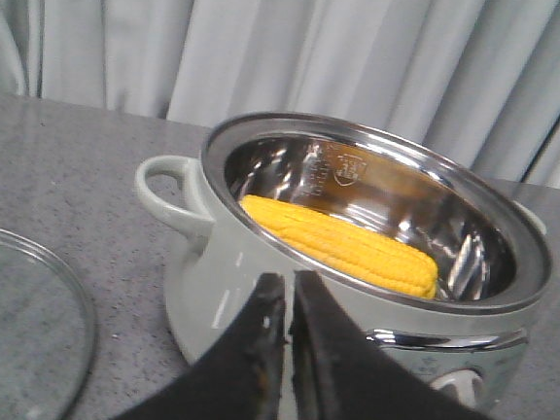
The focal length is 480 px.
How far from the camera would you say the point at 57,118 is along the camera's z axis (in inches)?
23.19

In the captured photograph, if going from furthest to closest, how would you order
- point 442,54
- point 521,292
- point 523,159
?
point 523,159
point 442,54
point 521,292

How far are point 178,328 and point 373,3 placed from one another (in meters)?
0.506

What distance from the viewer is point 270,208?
0.365 meters

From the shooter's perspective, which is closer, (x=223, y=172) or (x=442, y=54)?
(x=223, y=172)

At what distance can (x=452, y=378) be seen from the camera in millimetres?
253

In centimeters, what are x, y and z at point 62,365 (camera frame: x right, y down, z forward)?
(-13.6, 9.7, 31.0)

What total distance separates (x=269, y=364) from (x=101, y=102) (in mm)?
652

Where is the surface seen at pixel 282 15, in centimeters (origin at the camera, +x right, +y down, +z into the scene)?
(0.3, -25.8, 62.7)

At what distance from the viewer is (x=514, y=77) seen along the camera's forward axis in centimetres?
73.1

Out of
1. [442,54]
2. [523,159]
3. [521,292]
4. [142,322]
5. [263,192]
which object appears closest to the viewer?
[521,292]

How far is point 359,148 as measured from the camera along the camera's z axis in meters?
0.428

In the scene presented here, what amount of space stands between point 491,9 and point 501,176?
292mm

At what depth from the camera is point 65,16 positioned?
58.8 cm

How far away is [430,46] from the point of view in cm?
69.4

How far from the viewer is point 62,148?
53.4cm

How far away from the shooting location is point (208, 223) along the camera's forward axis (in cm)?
25.9

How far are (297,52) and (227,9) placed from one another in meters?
0.119

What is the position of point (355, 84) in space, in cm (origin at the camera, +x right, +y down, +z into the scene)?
(10.8, -18.1, 68.2)

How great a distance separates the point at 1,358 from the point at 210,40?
0.459 m

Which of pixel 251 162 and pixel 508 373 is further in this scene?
pixel 251 162

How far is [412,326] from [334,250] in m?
0.106

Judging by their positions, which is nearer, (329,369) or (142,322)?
(329,369)
